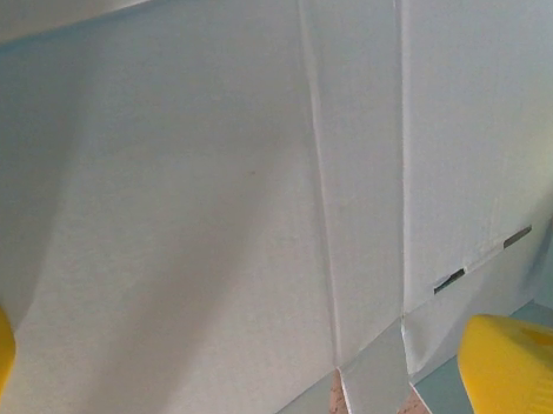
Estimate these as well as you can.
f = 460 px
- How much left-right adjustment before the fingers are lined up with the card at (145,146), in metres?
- Left: 0.020 m
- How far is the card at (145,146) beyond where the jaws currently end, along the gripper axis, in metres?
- Around 0.025 m
